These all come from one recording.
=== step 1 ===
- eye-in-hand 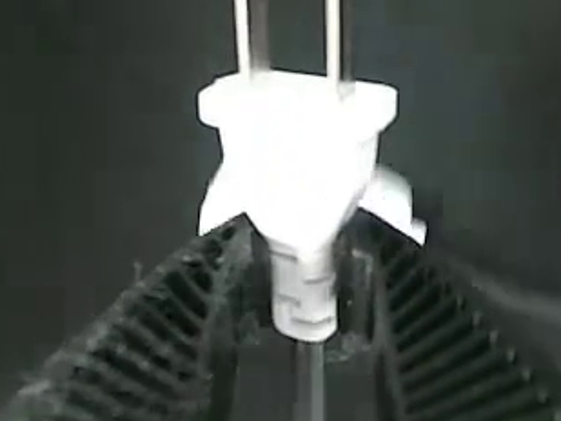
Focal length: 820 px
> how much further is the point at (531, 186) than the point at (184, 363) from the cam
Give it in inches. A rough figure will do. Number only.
5
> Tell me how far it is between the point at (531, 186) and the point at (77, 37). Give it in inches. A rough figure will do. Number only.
5
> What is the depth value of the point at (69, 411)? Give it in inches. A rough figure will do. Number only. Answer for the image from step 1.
4
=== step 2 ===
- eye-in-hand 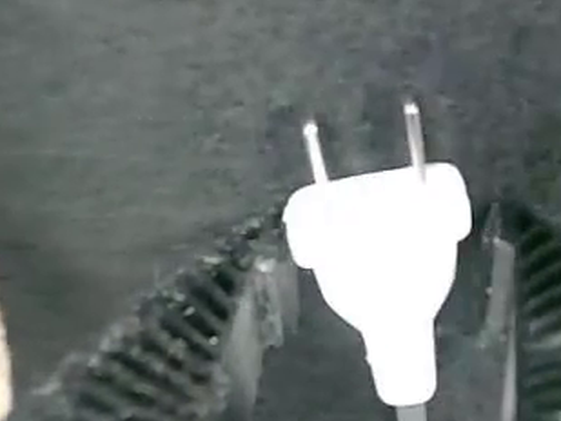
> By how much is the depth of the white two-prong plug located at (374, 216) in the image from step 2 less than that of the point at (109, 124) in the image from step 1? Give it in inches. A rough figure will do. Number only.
4
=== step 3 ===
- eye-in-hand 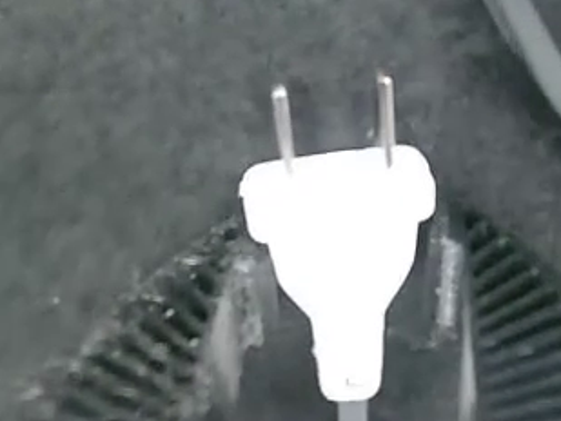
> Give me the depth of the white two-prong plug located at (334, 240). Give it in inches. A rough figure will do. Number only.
4
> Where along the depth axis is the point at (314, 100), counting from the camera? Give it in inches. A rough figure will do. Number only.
4
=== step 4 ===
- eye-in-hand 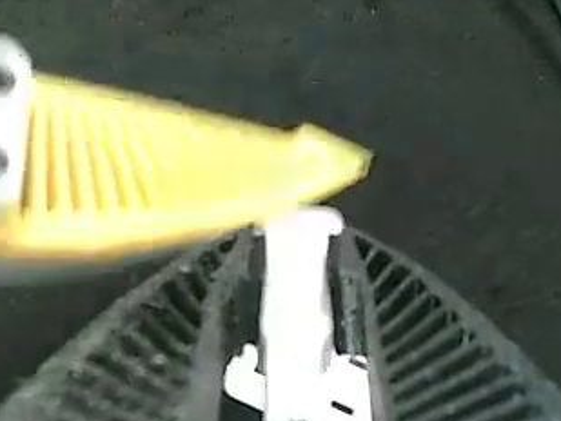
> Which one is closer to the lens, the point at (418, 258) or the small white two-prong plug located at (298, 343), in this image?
small white two-prong plug located at (298, 343)
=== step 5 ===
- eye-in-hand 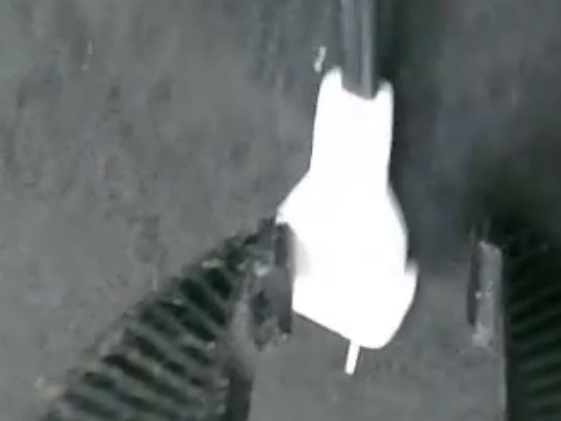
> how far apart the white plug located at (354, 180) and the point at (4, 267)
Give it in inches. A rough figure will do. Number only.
3
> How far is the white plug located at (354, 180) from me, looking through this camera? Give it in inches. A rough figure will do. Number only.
4
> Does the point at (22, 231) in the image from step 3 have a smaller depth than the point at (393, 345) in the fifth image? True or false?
True.
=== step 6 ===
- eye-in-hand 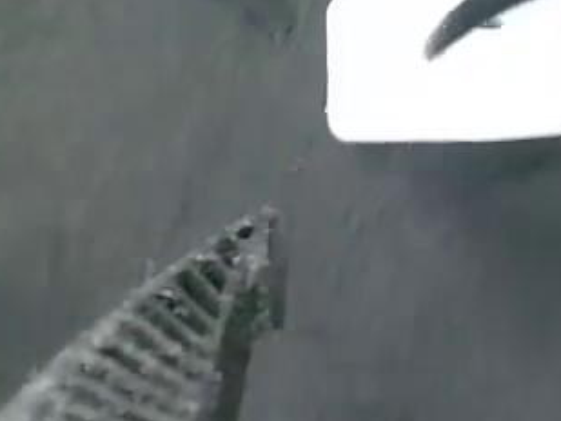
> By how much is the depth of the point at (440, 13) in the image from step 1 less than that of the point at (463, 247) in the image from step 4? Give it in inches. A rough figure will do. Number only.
2
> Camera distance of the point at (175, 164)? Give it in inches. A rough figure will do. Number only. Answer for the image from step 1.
9
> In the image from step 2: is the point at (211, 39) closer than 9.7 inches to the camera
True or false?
True.
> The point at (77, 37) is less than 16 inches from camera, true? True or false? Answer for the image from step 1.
True.
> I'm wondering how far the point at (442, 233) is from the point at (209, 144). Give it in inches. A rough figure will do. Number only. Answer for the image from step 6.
2
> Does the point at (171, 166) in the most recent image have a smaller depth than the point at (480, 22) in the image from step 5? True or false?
False.
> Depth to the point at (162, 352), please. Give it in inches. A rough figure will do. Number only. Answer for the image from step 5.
4
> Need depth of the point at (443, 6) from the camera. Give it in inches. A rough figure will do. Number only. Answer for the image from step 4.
11
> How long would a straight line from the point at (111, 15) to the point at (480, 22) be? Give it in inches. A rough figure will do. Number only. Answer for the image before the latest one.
2
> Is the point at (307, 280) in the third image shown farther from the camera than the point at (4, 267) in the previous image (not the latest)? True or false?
False.
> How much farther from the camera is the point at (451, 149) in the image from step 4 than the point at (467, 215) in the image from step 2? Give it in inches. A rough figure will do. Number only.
6
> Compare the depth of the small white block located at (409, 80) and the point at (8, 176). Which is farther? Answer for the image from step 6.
point at (8, 176)
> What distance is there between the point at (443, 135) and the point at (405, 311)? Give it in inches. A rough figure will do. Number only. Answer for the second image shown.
1
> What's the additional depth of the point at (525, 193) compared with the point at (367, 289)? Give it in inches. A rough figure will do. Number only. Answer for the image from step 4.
5
